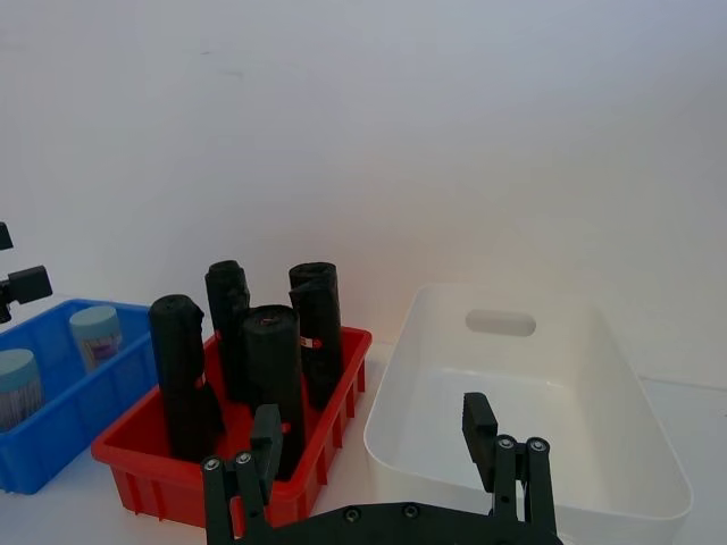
- Can you estimate how far the blue box at (51, 458) is from the cotton swabs at (94, 336)?
A. 5.8 inches
B. 3.4 inches
C. 10.1 inches
- A
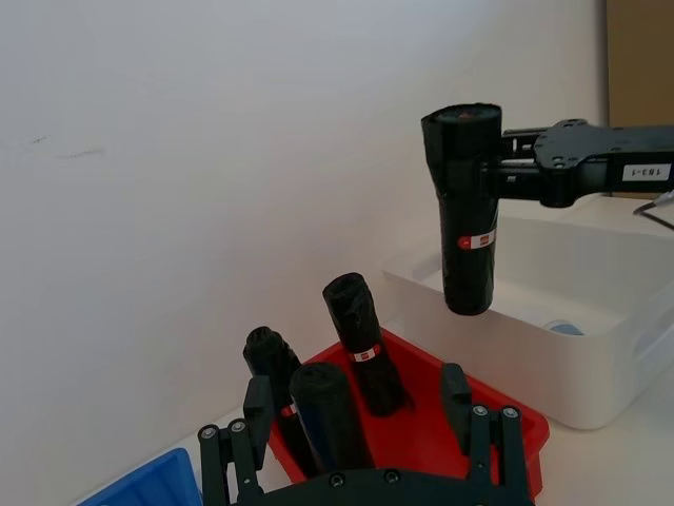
- Can you estimate how far the black cylinder at (328, 416) is from the spot at pixel (127, 358)?
A. 2.8 inches
B. 4.5 inches
C. 7.3 inches
D. 11.7 inches
- D
